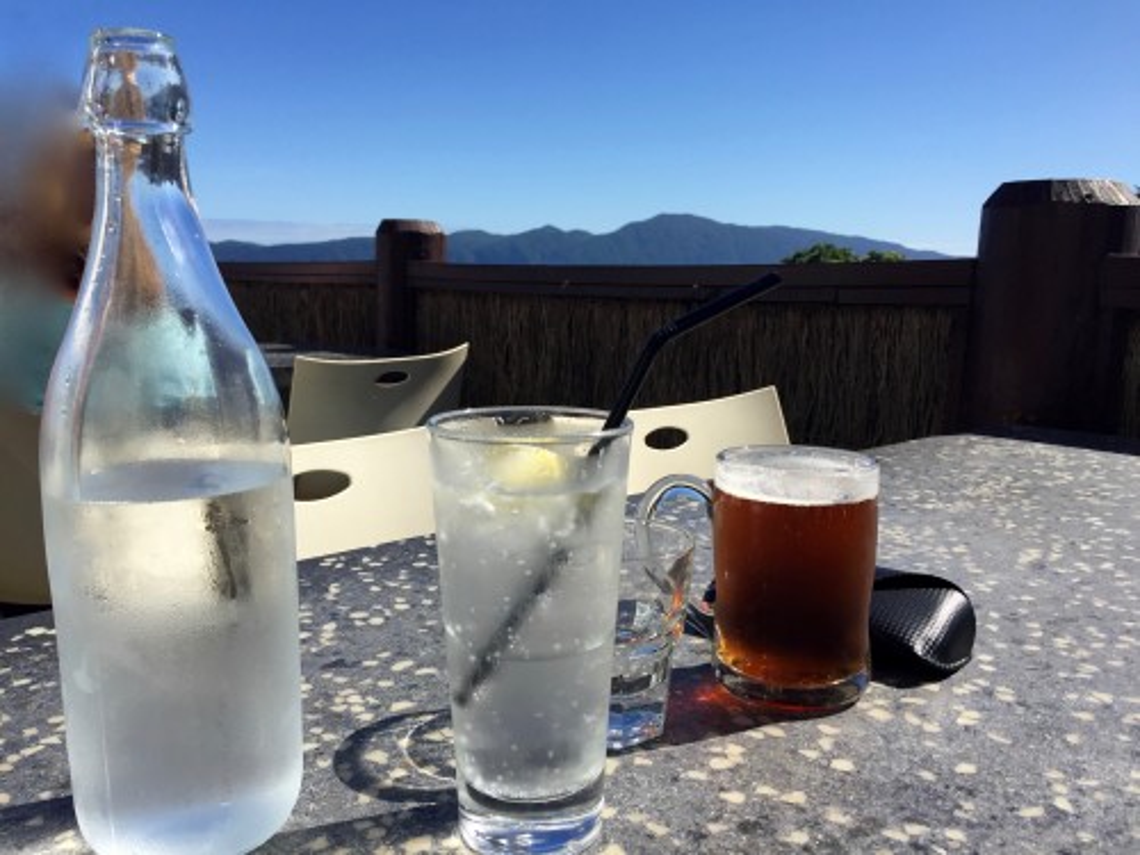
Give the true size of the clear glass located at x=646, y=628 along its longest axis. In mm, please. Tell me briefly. A ruler laid along the clear glass located at x=646, y=628 would read about 98 millimeters.
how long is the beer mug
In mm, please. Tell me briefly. The longest visible dimension of the beer mug is 118 millimeters.
